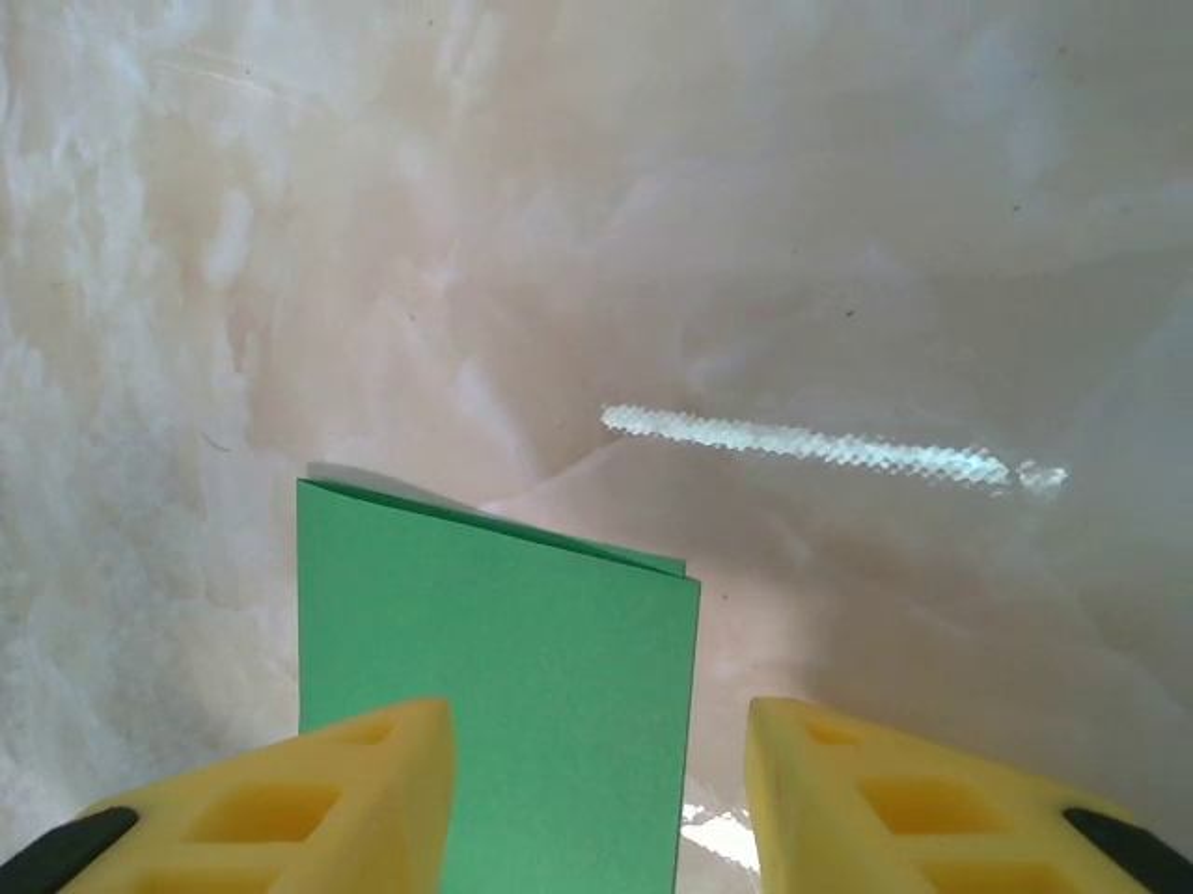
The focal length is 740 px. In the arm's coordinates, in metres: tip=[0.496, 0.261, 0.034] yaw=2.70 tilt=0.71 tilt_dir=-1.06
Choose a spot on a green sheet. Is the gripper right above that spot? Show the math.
Green sheet: pixel (556, 641)
Spot straight below the gripper: (683, 680)
Offset right in the image ≈ -0.024 m
Offset up in the image ≈ 0.002 m
Image right, in the arm's axes = (cos(yaw), sin(yaw)) = (cos(2.70), sin(2.70)) = (-0.904, 0.427)
Image up, in the arm's axes = (-sin(yaw), cos(yaw)) = (-0.427, -0.904)
Move = offset right * image right + offset up * image up = -0.024 * (-0.904, 0.427) + 0.002 * (-0.427, -0.904) = (0.021, -0.012) m
Target = tip + move = (0.496, 0.261) + (0.021, -0.012) = (0.517, 0.249) m
Distance to move = sqrt(0.021^2 + (-0.012)^2) = 0.024 m
Lined up (within 0.02 m)? 0.024 >= 0.02, so no
